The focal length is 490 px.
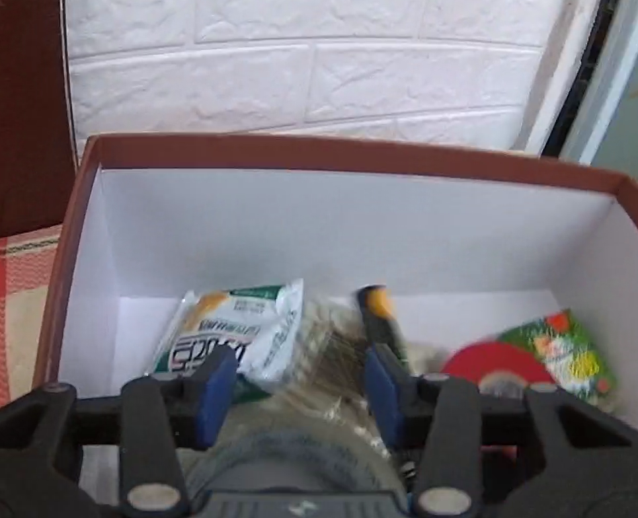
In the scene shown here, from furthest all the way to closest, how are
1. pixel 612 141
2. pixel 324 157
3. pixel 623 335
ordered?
pixel 612 141, pixel 623 335, pixel 324 157

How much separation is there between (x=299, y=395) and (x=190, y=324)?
59 mm

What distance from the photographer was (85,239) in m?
0.163

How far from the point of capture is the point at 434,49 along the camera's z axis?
1.312 ft

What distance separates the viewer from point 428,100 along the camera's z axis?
1.444 feet

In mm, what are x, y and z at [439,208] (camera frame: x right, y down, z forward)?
(59, -24, 235)

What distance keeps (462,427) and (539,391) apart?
2.4 cm

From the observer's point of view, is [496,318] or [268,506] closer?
[268,506]

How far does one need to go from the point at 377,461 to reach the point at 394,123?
1.095 feet

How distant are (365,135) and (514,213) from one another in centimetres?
21.3

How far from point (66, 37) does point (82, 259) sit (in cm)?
15.6

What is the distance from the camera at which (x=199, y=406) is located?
97mm

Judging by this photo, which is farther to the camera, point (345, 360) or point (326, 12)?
point (326, 12)

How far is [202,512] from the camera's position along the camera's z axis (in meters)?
0.060

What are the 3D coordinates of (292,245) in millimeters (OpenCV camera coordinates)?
(-12, -6, 233)

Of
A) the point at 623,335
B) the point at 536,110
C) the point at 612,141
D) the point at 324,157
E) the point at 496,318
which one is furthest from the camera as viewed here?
the point at 612,141

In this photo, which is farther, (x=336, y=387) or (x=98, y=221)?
(x=336, y=387)

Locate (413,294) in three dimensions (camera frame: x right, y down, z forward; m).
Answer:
(0.055, 0.021, 0.286)

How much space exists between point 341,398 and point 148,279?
0.356ft

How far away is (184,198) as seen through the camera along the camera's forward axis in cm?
20.3

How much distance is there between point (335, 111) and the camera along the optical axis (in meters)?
0.396

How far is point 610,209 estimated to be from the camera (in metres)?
0.257

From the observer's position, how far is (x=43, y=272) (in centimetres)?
25.5
